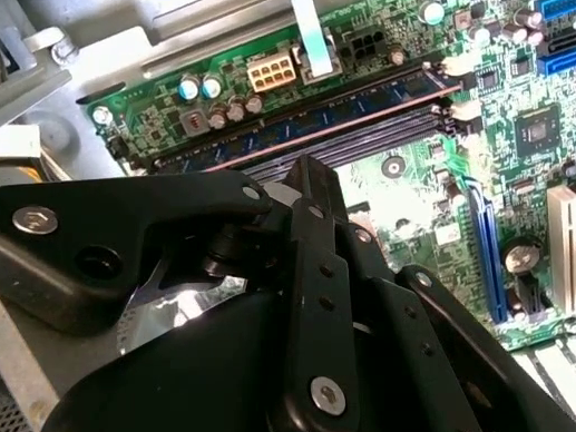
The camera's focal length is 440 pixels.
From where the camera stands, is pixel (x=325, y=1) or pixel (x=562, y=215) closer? pixel (x=325, y=1)
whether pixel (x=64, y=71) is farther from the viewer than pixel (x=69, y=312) yep
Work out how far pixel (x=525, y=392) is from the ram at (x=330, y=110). about 4.9 in
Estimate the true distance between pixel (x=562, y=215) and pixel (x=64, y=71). about 9.6 in
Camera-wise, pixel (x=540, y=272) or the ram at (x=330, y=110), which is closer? the ram at (x=330, y=110)
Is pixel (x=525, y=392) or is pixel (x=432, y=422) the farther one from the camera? pixel (x=525, y=392)
